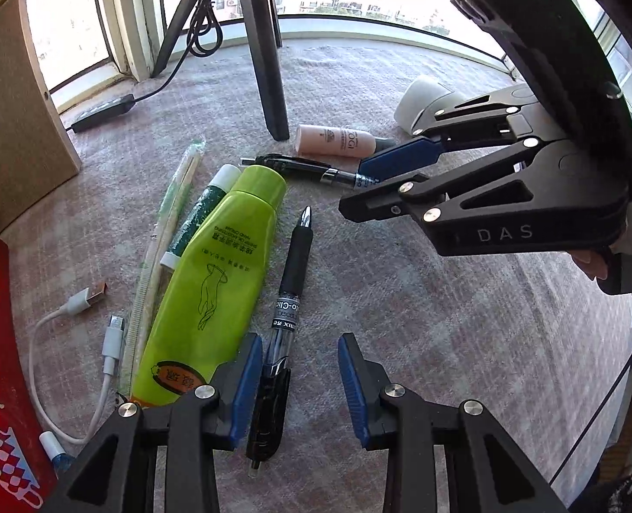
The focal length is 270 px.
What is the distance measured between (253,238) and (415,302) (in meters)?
0.10

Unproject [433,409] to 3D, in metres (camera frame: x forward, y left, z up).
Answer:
(0.066, -0.037, -0.046)

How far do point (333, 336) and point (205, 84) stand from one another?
23.8 centimetres

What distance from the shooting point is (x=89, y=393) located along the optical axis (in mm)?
91

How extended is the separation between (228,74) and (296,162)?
145 mm

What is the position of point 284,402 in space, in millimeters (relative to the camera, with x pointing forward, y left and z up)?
(110, 14, -68)

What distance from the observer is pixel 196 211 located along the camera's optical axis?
128 millimetres

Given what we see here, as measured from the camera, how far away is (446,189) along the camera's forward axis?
0.09 m

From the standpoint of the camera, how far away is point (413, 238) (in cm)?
16.3

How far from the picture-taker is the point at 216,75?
20.2 cm

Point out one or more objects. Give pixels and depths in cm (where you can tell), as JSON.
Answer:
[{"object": "green tube", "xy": [214, 280], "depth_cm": 11.8}, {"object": "white USB cable", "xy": [112, 342]}, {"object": "small green-white tube", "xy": [202, 210], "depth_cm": 12.9}]

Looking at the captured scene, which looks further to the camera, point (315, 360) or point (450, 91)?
point (450, 91)

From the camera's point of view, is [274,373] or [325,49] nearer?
[274,373]

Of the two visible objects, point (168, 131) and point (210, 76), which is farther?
point (210, 76)

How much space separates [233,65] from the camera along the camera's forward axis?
0.21 metres

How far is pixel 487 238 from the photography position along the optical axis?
0.237 feet

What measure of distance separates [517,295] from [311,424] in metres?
0.18

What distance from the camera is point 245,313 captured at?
119mm
